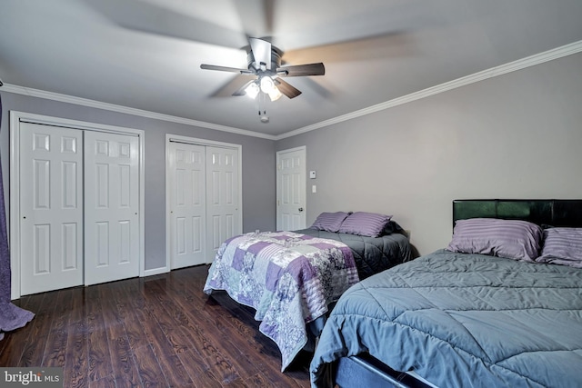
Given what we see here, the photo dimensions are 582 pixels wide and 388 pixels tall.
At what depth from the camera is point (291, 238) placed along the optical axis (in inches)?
107

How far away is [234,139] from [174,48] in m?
2.48

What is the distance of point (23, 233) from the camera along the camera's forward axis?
2.84 meters

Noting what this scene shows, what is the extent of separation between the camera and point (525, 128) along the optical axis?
2.29 m

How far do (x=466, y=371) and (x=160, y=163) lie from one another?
3982 mm

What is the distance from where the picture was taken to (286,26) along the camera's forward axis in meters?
1.78

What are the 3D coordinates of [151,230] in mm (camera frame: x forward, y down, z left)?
(3662, 527, 2024)

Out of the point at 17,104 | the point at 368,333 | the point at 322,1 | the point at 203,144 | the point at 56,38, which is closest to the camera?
the point at 368,333

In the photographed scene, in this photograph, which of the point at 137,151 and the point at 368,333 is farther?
the point at 137,151

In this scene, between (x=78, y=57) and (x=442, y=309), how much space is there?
318cm

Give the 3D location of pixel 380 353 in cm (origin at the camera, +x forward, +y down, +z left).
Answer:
(112, 70, -40)

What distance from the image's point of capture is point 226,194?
4453 millimetres

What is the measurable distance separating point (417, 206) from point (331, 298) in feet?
5.57

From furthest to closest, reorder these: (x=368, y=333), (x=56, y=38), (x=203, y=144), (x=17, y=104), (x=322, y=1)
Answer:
(x=203, y=144) → (x=17, y=104) → (x=56, y=38) → (x=322, y=1) → (x=368, y=333)

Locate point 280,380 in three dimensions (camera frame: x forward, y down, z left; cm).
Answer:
(163, 120, 7)

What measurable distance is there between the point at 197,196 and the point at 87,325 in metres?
2.21

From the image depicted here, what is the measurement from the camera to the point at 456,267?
171 cm

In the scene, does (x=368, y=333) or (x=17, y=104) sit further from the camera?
(x=17, y=104)

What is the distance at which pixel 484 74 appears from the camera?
2469 mm

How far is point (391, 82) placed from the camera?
266 cm

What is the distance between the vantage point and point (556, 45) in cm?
204

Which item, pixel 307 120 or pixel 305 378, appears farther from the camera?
pixel 307 120

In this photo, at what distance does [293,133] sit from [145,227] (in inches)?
113
